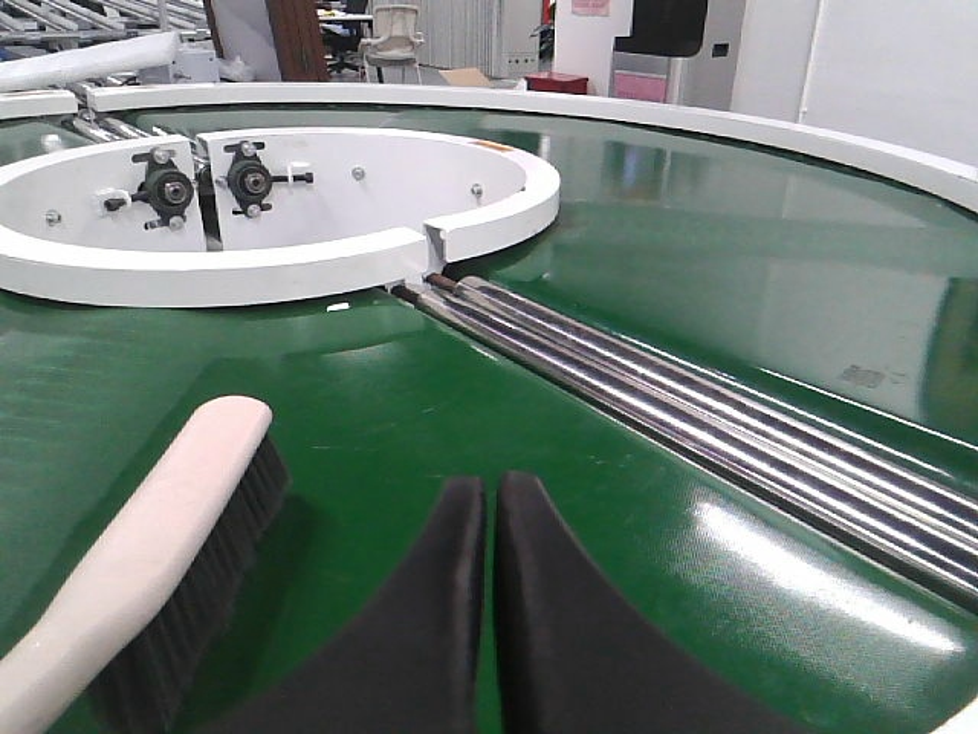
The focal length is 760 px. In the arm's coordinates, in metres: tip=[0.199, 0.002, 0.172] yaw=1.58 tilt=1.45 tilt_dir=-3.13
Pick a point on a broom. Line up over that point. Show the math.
Broom: at (145, 552)
Spot straight below the gripper: (489, 532)
Gap right in the picture ≈ -0.114 m
Gap up in the picture ≈ 0.107 m (as if seen from straight overhead; perspective puts the point's pixel below the landing spot)
Picture right, in the arm's axes = (cos(yaw), sin(yaw)) = (cos(1.58), sin(1.58)) = (-0.009, 1.000)
Picture up, in the arm's axes = (-sin(yaw), cos(yaw)) = (-1.000, -0.009)
Move = gap right · picture right + gap up · picture up = -0.114 · (-0.009, 1.000) + 0.107 · (-1.000, -0.009) = (-0.106, -0.115) m
New position = tip + move = (0.199, 0.002) + (-0.106, -0.115) = (0.093, -0.113) m
Length of the move = √((-0.106)² + (-0.115)²) = 0.156 m
Lined up before the move (within 0.02 m)? 0.156 ≥ 0.02, so no
